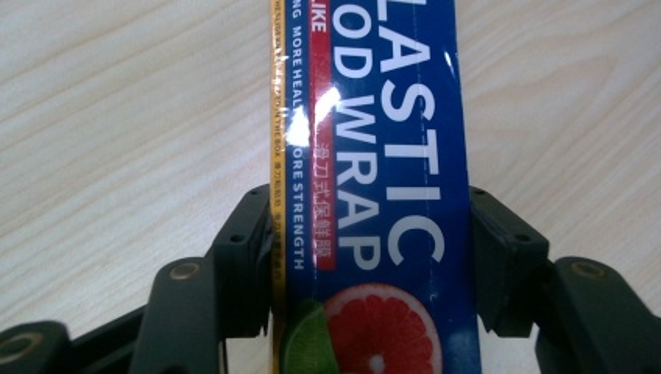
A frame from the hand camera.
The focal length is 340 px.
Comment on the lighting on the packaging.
Bright glare spots on the shiny surface
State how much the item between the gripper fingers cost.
I can't tell its price from the photo.
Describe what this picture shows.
A blue box of plastic food wrap with citrus fruit printed on it sits between two black gripper fingers above a light wood-grain surface.
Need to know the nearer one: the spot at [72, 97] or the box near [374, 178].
I'd say the box near [374, 178].
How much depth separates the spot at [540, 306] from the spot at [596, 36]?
Something like 82 mm.
